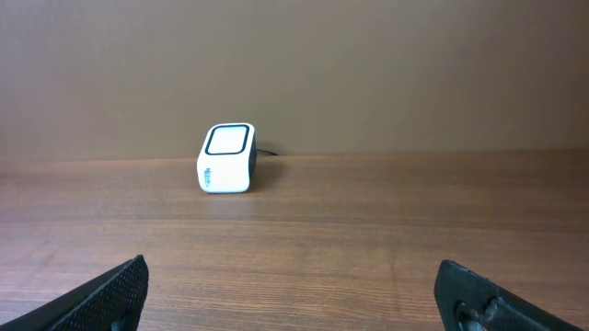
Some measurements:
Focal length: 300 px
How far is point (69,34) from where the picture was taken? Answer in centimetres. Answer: 58.2 centimetres
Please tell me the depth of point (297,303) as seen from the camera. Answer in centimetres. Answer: 30.0 centimetres
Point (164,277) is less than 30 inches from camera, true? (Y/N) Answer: Y
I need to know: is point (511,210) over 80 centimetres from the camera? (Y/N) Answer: N
